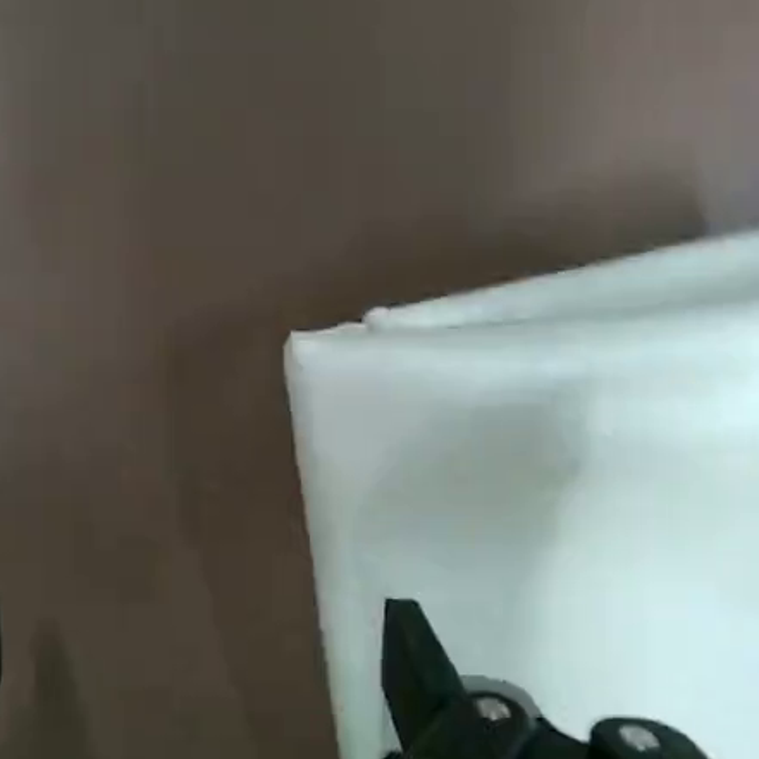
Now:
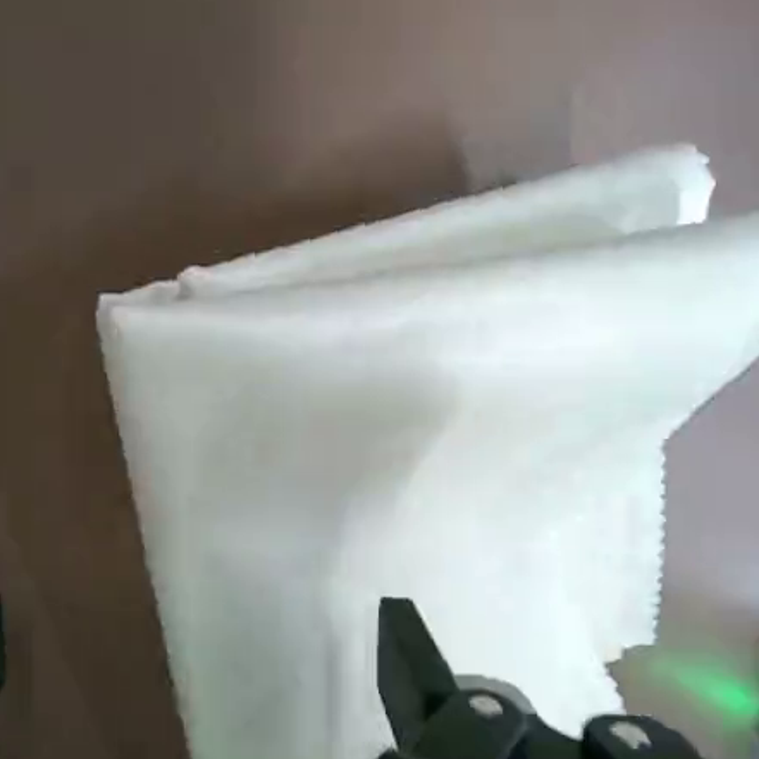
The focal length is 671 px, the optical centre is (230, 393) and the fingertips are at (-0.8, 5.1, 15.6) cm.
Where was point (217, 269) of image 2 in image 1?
[402, 311]
